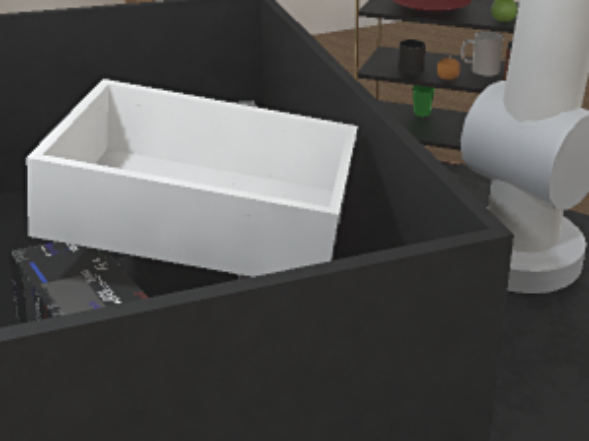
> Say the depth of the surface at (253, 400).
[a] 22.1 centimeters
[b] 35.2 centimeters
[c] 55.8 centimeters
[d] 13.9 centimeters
[c]
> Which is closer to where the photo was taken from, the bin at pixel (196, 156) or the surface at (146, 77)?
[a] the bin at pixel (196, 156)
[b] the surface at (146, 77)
[a]
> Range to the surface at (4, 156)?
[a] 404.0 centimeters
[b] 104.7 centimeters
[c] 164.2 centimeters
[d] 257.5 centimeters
[b]
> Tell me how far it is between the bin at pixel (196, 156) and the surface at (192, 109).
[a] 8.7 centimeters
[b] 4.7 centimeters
[b]
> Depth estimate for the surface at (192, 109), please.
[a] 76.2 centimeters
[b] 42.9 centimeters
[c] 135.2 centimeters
[a]
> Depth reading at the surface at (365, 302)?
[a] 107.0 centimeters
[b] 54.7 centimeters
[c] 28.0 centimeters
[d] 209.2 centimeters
[b]
